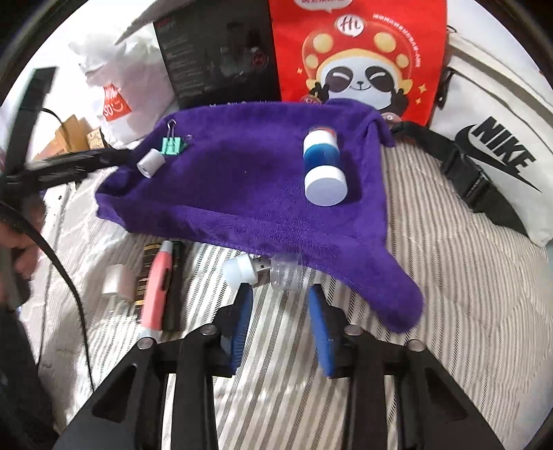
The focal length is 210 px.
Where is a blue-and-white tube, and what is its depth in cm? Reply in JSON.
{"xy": [323, 166], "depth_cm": 16.4}
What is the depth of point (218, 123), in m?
0.288
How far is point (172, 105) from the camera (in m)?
0.333
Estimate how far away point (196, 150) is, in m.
0.268
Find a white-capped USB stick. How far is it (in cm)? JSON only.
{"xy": [247, 270], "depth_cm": 14.4}
